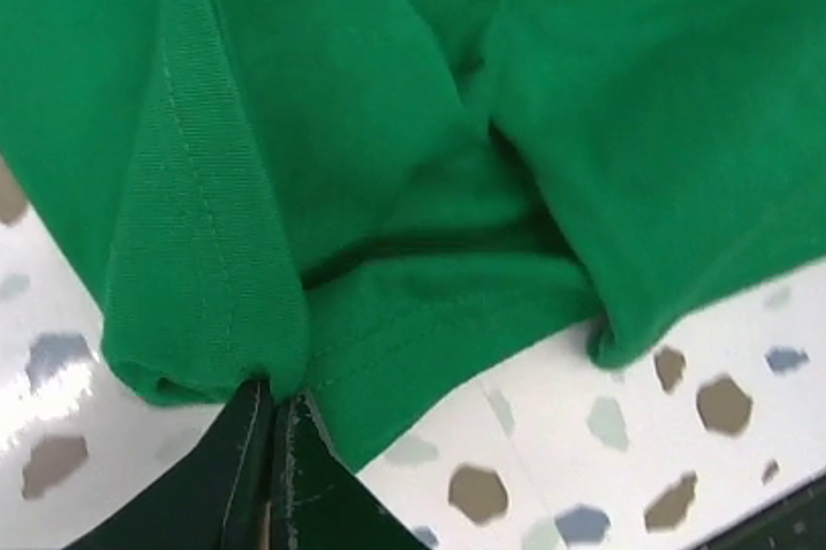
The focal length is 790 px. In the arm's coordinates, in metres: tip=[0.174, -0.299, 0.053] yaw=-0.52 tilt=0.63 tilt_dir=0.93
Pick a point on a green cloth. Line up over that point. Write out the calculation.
Green cloth: at (376, 82)
Going straight down, the gripper lands at: (273, 381)
Gap right in the image ≈ 0.023 m
Gap up in the image ≈ 0.059 m
Image right, in the arm's axes = (cos(yaw), sin(yaw)) = (cos(-0.52), sin(-0.52)) = (0.868, -0.497)
Image up, in the arm's axes = (-sin(yaw), cos(yaw)) = (0.497, 0.868)
Move = gap right * image right + gap up * image up = 0.023 * (0.868, -0.497) + 0.059 * (0.497, 0.868) = (0.049, 0.040) m
Target = tip + move = (0.174, -0.299) + (0.049, 0.040) = (0.223, -0.259) m
Distance to move = sqrt(0.049^2 + 0.040^2) = 0.063 m
Lined up to begin with (within 0.02 m)? 0.063 >= 0.02, so no
